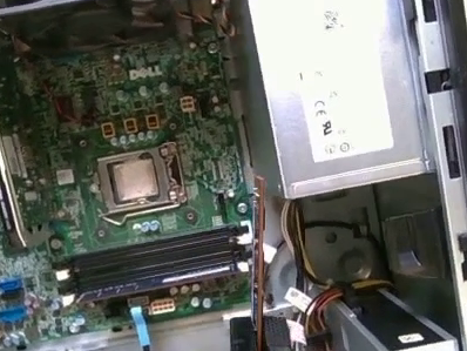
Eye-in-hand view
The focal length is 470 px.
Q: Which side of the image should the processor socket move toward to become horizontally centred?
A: right
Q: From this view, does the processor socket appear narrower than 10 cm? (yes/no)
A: yes
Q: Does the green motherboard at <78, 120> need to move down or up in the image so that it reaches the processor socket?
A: down
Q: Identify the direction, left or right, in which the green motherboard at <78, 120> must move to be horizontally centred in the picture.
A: right
